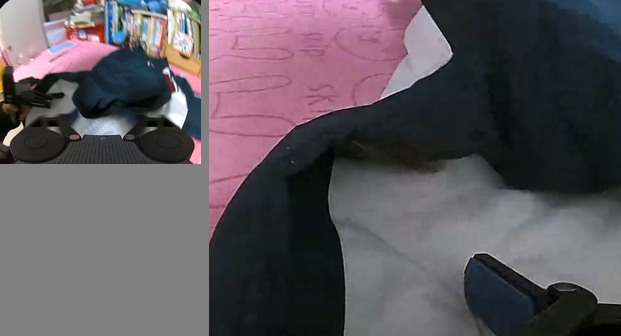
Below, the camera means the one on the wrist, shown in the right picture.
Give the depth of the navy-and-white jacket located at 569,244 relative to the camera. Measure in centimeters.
Around 16.4 cm.
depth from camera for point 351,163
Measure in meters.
It's about 0.177 m away.
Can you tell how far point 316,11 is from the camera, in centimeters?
39.9 cm from the camera.
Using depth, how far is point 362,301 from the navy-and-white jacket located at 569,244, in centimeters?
About 7.9 cm, straight-line.
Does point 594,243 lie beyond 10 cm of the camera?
Yes
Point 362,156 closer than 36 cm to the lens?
Yes
